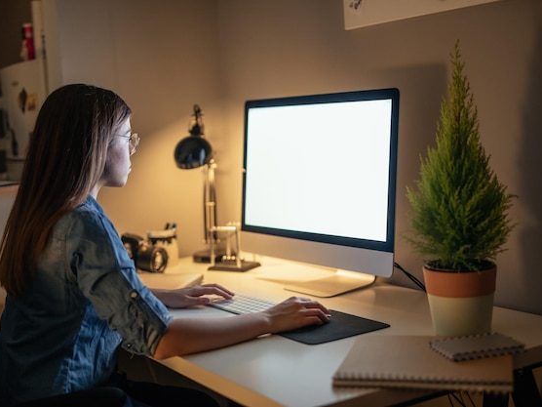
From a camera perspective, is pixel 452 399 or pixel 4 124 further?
pixel 4 124

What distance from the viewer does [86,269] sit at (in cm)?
124

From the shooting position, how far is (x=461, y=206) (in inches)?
52.1

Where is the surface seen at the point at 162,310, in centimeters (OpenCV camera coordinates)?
(-20, 20, 128)

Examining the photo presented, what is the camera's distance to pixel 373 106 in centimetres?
164

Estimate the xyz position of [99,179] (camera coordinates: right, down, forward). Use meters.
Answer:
(-0.36, -0.05, 1.42)

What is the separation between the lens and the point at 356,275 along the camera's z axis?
6.37ft

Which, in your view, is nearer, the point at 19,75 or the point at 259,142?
the point at 259,142

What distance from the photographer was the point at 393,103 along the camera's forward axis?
159cm

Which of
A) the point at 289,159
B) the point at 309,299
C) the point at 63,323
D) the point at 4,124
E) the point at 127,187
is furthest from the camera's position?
the point at 4,124

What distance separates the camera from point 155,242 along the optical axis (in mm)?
2129

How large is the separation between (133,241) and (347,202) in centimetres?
73

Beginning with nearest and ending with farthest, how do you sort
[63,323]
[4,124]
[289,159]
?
[63,323] → [289,159] → [4,124]

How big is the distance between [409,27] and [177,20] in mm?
879

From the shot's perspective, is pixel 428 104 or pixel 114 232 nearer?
pixel 114 232

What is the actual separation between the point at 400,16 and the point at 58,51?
3.31ft

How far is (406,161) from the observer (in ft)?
5.92

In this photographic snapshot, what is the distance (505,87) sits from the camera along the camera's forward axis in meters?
1.57

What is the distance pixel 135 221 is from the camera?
7.35 ft

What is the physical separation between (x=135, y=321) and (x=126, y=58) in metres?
1.18

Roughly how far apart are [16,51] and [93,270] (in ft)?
8.43

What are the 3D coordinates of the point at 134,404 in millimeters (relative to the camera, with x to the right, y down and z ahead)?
(-281, 411, 1386)

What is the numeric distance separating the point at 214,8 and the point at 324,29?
560 mm
